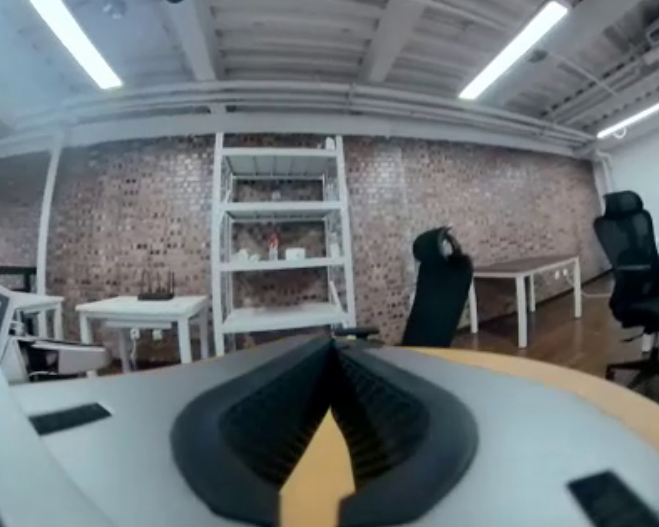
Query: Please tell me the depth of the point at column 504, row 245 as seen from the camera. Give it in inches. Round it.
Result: 109 inches
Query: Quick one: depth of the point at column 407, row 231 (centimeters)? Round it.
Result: 255 centimeters
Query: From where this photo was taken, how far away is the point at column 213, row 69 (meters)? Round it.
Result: 1.55 meters
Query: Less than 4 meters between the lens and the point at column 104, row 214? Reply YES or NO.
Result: YES
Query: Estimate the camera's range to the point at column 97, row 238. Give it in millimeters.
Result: 1987 millimeters
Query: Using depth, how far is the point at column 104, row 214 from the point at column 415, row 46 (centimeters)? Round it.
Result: 349 centimeters
